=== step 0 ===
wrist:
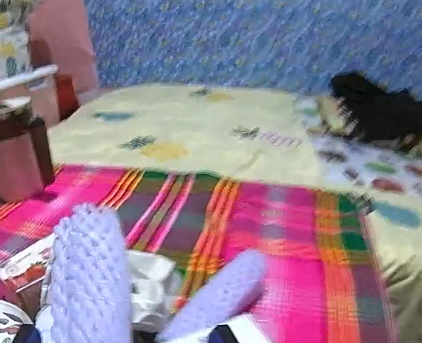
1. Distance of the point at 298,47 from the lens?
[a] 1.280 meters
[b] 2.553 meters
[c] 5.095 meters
a
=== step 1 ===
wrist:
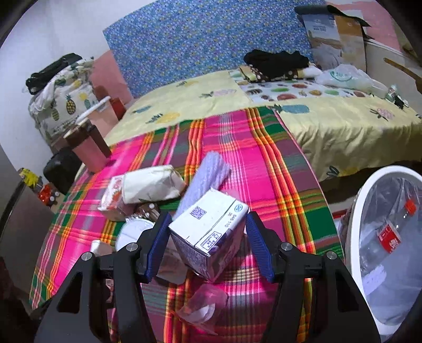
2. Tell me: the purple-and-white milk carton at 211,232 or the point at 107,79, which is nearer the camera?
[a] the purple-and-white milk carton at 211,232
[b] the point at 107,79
a
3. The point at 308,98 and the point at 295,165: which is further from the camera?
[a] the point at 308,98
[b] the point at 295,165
a
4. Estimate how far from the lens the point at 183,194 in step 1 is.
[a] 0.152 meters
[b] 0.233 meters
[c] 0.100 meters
b
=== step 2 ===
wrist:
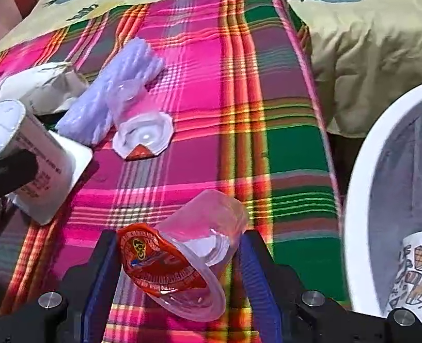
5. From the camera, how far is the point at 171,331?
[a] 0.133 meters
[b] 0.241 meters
a
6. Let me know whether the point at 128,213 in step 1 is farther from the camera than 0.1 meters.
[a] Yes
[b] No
a
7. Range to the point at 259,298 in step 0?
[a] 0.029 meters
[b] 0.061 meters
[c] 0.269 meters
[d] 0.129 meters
c
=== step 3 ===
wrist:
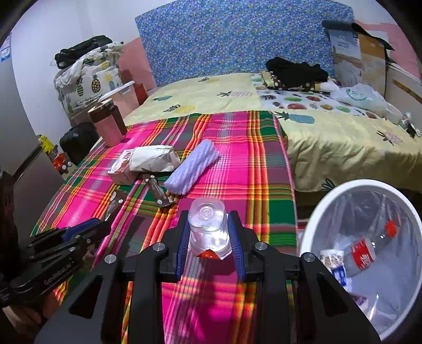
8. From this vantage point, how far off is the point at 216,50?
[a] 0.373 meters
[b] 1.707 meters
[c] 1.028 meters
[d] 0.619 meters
c
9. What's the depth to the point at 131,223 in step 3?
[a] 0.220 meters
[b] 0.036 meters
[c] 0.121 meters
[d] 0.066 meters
a
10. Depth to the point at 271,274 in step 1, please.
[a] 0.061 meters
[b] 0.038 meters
a
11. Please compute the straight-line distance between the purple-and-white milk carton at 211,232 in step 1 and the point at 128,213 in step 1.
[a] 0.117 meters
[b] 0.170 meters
b
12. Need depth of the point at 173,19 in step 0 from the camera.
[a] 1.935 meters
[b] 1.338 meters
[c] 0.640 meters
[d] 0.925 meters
b
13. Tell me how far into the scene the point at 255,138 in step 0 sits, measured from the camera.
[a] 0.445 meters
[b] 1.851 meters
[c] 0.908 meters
c
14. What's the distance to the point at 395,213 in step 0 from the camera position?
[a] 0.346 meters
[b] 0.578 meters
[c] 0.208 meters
b
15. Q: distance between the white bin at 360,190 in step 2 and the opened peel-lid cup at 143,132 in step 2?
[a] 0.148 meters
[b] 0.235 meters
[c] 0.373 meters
a
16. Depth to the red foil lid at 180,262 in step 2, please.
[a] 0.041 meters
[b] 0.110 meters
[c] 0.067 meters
b
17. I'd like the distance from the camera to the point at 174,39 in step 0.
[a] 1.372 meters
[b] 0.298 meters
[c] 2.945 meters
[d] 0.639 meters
a
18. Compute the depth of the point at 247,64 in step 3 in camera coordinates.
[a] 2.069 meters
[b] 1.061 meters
b
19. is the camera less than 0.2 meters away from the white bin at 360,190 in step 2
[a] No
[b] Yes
b
